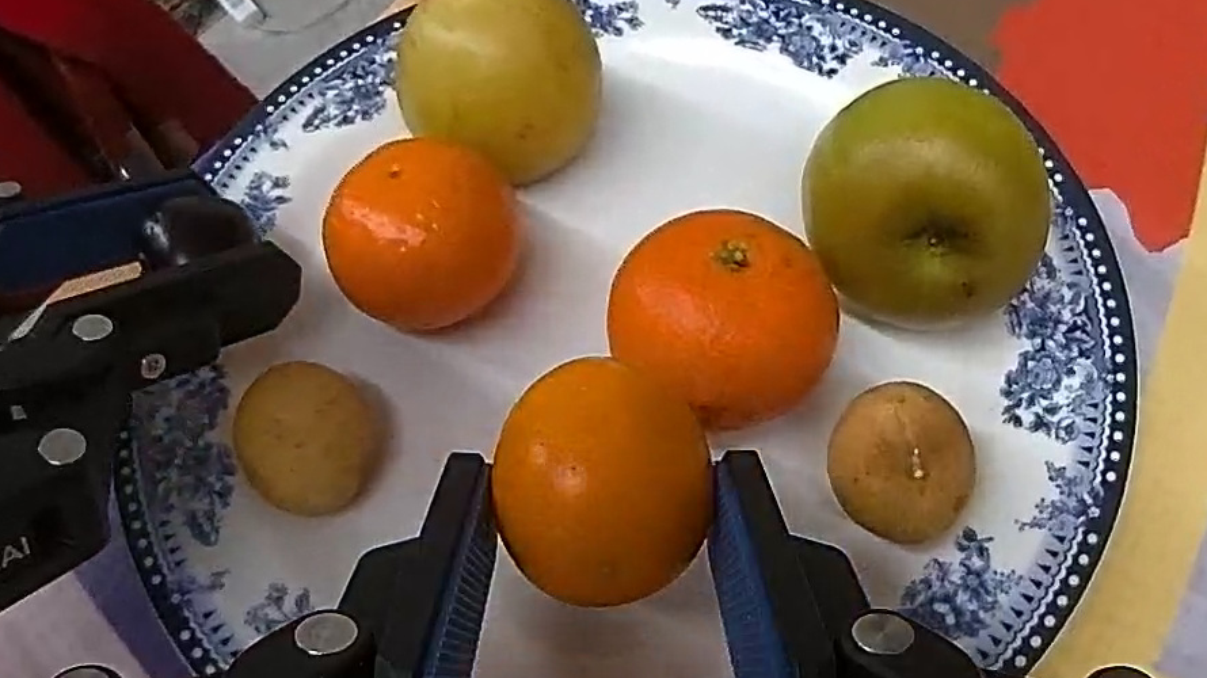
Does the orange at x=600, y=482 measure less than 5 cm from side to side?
yes
